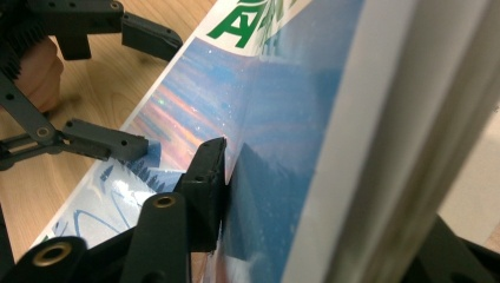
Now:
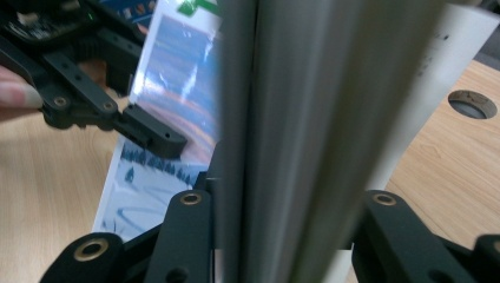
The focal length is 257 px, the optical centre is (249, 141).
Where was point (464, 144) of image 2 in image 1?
out of view
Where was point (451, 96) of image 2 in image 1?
out of view
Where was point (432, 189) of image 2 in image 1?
out of view
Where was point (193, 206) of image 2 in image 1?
on the gripper
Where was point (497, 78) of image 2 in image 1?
out of view
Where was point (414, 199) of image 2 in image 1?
out of view
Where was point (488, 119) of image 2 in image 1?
out of view
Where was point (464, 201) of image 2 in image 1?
out of view
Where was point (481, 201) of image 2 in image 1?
out of view
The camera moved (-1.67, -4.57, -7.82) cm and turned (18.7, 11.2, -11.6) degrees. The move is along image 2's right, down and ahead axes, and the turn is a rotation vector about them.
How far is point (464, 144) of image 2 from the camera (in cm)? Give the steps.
In image 1: out of view, so can't triangulate
Depth by eye ≈ 27.2 cm
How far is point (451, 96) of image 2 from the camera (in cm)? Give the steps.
In image 1: out of view, so can't triangulate
Depth by eye ≈ 31.6 cm
